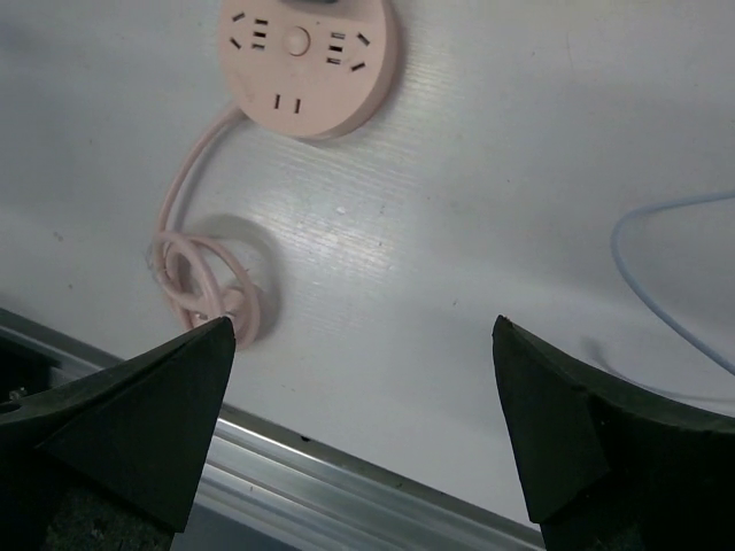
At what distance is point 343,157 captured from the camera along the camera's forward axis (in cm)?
28.1

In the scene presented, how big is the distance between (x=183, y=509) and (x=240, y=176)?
22.9 cm

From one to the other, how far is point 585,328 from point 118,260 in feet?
1.09

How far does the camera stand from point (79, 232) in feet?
1.13

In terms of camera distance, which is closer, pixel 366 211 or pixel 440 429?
pixel 366 211

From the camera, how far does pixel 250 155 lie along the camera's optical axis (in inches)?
11.64

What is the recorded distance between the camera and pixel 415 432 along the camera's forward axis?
314 mm

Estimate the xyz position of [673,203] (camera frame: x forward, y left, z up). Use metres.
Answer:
(0.242, -0.161, 0.038)

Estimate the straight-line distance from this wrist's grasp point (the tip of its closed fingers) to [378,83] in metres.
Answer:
0.15

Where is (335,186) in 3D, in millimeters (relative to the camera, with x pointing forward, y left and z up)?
(287, 26, 55)

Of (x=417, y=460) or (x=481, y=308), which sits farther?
(x=417, y=460)

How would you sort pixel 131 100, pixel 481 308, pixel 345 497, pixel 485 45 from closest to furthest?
pixel 485 45, pixel 481 308, pixel 131 100, pixel 345 497

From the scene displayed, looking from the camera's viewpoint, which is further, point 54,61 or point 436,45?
point 54,61

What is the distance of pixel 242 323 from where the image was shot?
0.30m

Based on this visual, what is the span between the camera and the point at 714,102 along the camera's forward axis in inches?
8.95

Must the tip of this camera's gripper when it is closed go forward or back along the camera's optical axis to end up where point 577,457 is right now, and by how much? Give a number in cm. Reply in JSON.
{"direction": "back", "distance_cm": 6.2}

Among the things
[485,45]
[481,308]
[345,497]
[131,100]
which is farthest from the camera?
[345,497]

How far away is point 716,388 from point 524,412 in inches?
8.44

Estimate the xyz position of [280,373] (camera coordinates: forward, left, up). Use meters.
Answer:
(0.330, 0.070, -0.073)

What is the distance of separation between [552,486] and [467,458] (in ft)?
0.74

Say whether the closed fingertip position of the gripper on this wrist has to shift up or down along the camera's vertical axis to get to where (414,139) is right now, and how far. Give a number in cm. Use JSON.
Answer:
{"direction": "up", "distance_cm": 9.8}

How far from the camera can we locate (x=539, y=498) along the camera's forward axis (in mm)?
108

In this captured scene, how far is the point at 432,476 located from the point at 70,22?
1.322ft

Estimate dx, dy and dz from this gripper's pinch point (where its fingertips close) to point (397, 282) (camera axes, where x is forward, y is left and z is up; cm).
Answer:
(14.2, -1.9, 1.2)

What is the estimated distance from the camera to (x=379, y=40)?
23.3 centimetres

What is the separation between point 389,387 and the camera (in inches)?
12.23

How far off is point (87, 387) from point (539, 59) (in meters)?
0.25
